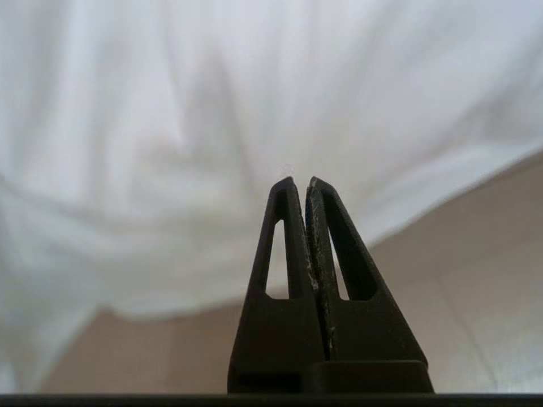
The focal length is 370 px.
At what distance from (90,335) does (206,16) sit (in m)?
0.888

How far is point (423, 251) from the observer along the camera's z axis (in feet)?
2.253

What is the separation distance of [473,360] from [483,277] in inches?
5.71

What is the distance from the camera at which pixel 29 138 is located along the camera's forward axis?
0.696ft

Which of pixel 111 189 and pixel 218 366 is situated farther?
pixel 218 366

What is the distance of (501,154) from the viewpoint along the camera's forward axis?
1.183 feet

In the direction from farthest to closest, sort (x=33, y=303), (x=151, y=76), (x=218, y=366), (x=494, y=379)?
(x=218, y=366) → (x=494, y=379) → (x=33, y=303) → (x=151, y=76)

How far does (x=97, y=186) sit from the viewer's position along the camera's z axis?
0.226 metres

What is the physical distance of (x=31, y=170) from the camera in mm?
218

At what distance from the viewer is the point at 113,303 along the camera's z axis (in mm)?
376

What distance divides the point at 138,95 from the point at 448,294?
0.644 m

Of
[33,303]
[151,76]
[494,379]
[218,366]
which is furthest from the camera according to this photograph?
[218,366]

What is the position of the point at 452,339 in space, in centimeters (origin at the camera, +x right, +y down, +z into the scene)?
(32.1, 24.1, 63.6)

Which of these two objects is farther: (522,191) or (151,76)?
(522,191)

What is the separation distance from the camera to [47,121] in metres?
0.209

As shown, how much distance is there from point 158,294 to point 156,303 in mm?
27

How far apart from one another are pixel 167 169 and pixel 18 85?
9.2 cm

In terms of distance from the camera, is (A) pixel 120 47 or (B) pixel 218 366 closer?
(A) pixel 120 47

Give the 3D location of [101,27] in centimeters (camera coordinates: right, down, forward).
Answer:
(-9.1, -9.4, 19.6)

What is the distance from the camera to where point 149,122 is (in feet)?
0.671

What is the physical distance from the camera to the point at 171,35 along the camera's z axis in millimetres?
186

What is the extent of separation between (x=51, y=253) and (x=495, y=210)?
0.711 m

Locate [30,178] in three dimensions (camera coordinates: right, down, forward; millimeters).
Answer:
(-145, -15, 220)
